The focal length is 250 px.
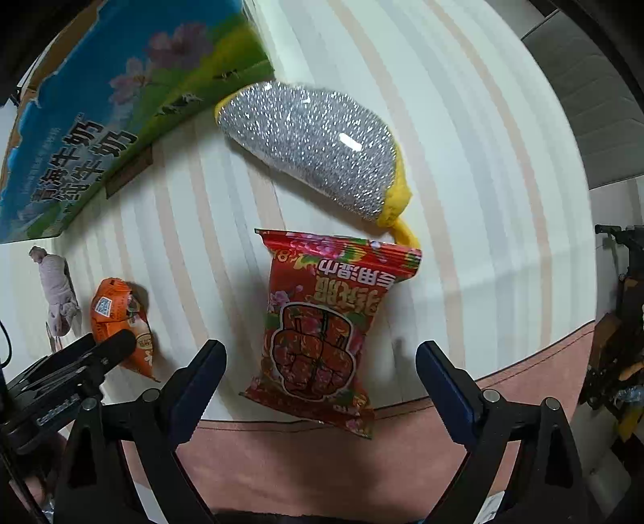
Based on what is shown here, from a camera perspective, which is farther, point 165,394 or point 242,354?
point 242,354

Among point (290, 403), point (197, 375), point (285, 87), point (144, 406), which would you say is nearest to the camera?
point (144, 406)

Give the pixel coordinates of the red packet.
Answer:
(322, 331)

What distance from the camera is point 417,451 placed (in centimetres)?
13.4

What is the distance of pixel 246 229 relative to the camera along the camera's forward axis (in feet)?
0.419

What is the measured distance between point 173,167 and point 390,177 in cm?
13.0

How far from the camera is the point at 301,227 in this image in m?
0.128

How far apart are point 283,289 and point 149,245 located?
0.104m

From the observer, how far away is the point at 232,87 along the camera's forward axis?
0.113 metres

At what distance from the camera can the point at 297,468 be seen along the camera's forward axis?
0.485 feet

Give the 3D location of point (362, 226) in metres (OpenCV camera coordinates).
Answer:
(0.020, -0.024, 0.128)

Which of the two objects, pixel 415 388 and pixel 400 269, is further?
pixel 415 388

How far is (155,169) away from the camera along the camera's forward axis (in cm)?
12.9

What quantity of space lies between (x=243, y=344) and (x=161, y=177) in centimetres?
12.1

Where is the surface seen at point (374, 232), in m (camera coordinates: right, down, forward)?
(0.027, -0.021, 0.128)

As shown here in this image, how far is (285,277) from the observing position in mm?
117

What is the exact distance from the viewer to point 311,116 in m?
0.098

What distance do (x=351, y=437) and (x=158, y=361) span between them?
0.501 feet
